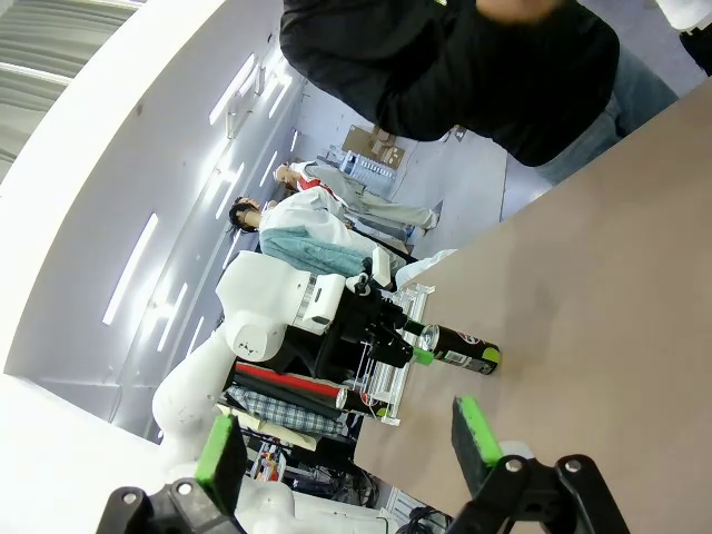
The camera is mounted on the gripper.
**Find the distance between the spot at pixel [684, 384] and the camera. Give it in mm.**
300 mm

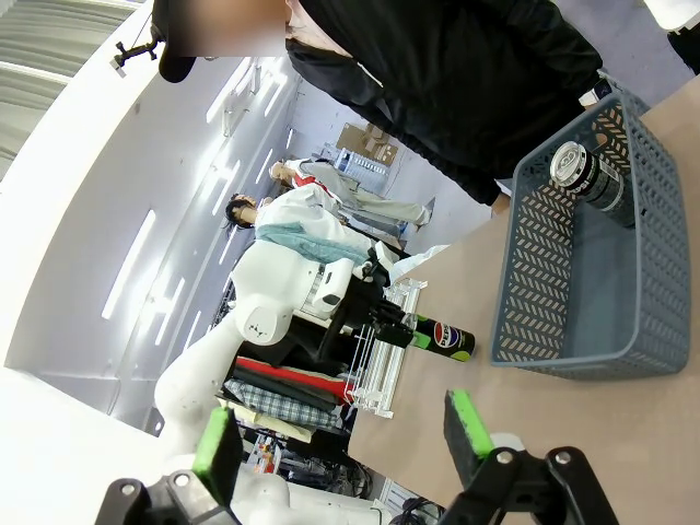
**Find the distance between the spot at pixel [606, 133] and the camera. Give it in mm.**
417 mm

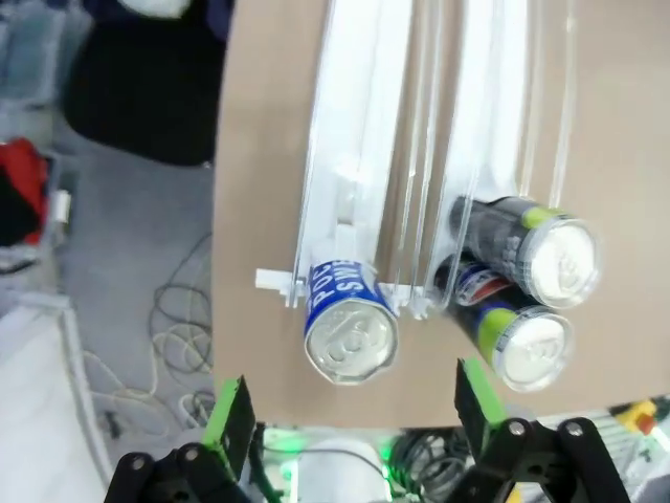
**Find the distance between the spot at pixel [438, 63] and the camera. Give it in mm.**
295 mm

